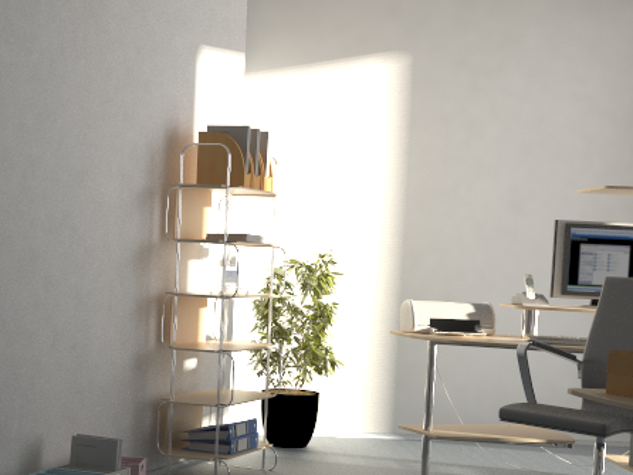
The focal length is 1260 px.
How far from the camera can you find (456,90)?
773 centimetres

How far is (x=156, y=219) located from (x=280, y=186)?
1814mm

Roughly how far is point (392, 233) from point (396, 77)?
3.05ft

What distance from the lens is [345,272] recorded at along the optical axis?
25.1ft

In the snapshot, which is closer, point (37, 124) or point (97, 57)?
point (37, 124)

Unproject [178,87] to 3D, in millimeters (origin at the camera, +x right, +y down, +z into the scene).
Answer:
(-658, -709, 6040)

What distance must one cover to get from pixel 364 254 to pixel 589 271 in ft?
5.98

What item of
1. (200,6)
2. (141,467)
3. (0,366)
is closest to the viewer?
(0,366)

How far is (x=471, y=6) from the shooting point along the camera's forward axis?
775 cm

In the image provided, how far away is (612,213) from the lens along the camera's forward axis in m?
7.84

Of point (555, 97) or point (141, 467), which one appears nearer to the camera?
point (141, 467)

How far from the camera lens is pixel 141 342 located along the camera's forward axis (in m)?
5.76

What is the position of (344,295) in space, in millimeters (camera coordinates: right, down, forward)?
(166, 354, 7631)

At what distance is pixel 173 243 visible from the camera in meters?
6.05

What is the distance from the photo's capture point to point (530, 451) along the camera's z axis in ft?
24.2

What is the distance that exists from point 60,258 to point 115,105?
0.78 meters

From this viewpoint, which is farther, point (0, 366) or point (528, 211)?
point (528, 211)

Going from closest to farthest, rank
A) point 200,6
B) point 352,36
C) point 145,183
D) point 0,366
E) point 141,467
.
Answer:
point 0,366 → point 141,467 → point 145,183 → point 200,6 → point 352,36

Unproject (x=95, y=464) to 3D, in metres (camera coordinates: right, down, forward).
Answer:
(-0.88, 0.90, 4.92)

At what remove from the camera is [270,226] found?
758 centimetres

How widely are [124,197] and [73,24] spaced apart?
0.82 m

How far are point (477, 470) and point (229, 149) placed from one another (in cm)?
216

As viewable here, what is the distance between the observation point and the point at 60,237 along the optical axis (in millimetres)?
5075
